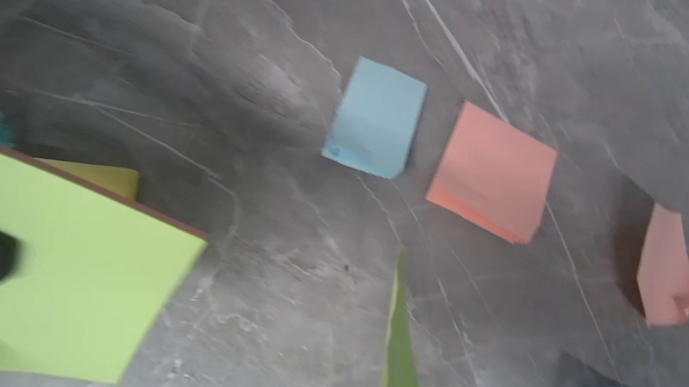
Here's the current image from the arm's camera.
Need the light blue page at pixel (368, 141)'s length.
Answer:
It measures roughly 7.5 centimeters.
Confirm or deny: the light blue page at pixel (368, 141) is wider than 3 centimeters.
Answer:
Yes.
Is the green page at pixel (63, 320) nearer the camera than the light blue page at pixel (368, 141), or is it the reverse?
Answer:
Looks like the green page.
